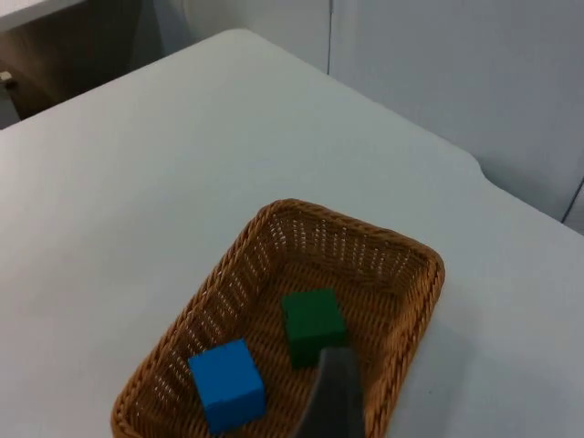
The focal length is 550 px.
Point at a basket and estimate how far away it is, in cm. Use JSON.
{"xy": [411, 302], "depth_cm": 53.6}
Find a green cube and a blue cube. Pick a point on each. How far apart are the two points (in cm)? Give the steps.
Green cube: pixel (312, 325), depth ≈ 48.8 cm
Blue cube: pixel (226, 384), depth ≈ 45.0 cm
Offset across the image ≈ 8.2 cm
Depth offset = 48.8 - 45.0 = 3.8 cm
Straight-line distance = √(offset across the image² + depth offset²) = √(8.2² + 3.8²) = 9.0 cm
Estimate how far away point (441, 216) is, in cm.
66.4
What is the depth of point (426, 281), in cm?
51.9
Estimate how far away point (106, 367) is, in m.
0.532
